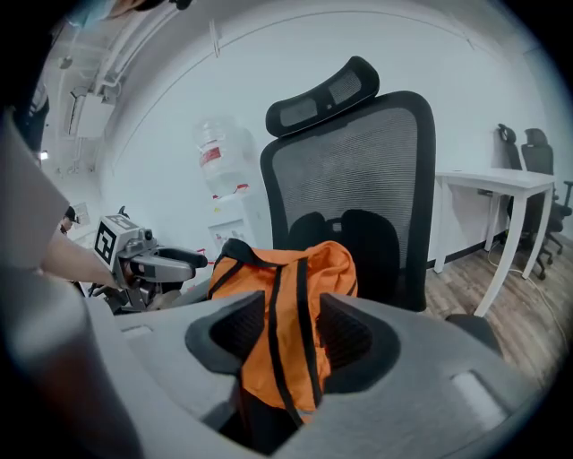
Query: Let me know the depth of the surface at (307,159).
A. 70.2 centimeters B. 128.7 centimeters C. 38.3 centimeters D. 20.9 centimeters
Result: C
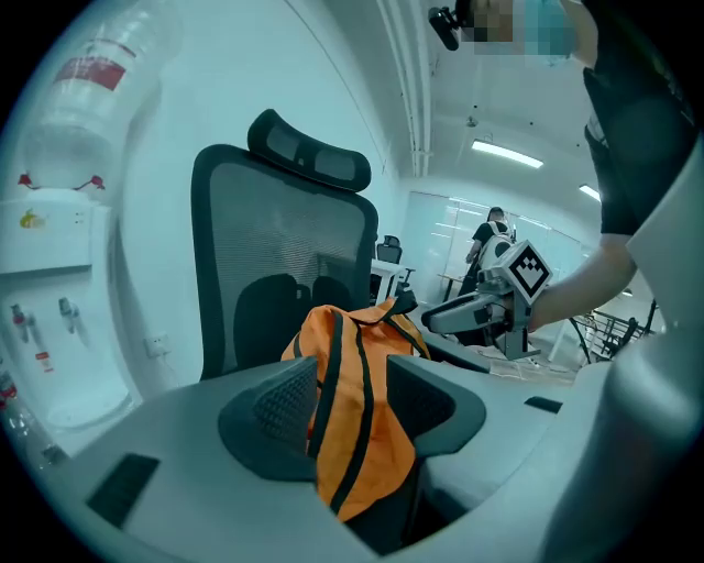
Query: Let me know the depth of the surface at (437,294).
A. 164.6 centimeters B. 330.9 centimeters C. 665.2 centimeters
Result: B
